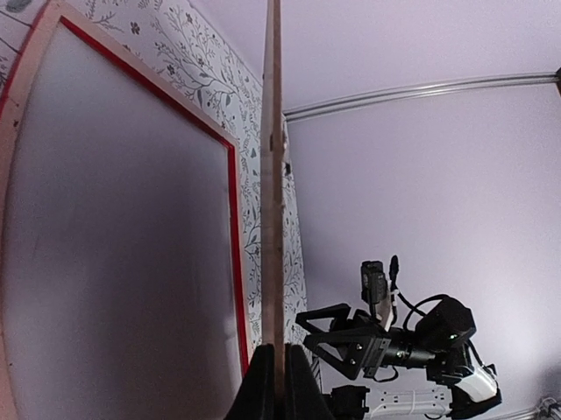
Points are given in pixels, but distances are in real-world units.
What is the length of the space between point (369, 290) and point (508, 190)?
643 mm

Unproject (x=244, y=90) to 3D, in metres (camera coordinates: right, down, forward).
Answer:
(-0.065, -0.230, 0.562)

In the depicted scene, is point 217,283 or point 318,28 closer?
point 217,283

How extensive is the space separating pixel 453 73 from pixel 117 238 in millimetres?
896

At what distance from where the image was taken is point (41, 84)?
6.31 inches

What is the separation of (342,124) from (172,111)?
63.3 centimetres

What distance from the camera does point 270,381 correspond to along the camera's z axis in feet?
0.232

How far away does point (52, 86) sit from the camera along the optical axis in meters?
0.170

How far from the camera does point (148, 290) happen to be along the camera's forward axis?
25.0cm

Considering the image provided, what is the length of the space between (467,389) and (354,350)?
1.004 feet

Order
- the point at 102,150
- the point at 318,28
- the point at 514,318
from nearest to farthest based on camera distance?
1. the point at 102,150
2. the point at 318,28
3. the point at 514,318

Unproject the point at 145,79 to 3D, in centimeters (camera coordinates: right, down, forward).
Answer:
(-13.3, -12.7, 26.1)

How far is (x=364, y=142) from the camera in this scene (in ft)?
2.719

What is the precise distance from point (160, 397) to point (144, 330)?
70 millimetres

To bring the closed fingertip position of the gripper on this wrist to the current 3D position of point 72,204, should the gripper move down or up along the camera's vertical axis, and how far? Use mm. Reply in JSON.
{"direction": "up", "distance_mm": 53}

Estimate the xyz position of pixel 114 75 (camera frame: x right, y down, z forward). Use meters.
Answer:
(-0.154, -0.123, 0.235)

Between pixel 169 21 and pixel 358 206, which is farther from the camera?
pixel 358 206

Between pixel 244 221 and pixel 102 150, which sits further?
pixel 244 221

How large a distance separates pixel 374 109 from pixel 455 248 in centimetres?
46.2

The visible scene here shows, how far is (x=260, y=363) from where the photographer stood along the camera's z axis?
0.254ft

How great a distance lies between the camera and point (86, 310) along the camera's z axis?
0.180 m

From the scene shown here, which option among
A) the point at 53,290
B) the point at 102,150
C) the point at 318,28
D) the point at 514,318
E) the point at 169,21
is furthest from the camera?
the point at 514,318

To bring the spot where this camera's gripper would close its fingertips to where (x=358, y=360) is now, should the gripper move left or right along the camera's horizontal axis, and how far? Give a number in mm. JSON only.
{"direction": "right", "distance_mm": 95}

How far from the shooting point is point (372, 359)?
31.5 cm

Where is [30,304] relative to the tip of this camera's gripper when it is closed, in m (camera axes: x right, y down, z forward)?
(-0.158, 0.011, 0.044)

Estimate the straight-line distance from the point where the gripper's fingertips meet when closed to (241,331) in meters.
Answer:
0.325

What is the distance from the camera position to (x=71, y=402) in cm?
14.2
